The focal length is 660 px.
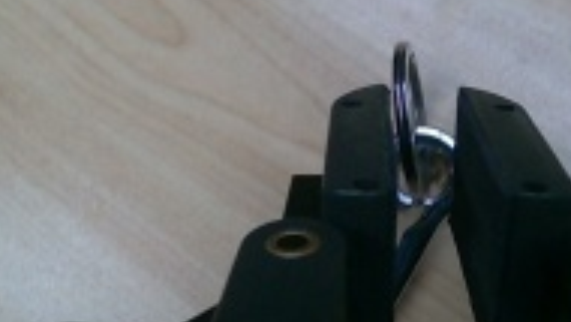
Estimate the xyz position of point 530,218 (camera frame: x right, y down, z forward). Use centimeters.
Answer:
(2.8, 0.7, 7.3)

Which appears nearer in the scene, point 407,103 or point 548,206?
point 548,206

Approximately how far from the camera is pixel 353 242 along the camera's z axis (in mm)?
76

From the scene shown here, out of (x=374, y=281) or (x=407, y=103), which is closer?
(x=374, y=281)

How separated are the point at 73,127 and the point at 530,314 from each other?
0.10m

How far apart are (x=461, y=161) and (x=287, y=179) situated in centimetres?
4.7

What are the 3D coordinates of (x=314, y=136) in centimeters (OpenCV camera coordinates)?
(0.6, -0.5, 13.5)

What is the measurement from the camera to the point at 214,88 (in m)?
0.14

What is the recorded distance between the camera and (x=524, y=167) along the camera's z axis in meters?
0.08

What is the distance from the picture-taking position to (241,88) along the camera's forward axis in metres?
0.14

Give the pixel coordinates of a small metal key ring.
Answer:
[413,127]

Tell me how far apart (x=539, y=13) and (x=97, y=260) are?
10.5cm

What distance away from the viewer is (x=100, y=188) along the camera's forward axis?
0.14 meters

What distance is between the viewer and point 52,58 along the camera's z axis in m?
0.15

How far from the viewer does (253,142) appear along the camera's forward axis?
5.42 inches

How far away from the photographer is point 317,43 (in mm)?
141

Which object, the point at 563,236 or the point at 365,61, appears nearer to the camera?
the point at 563,236

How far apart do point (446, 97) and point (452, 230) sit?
1.54 inches
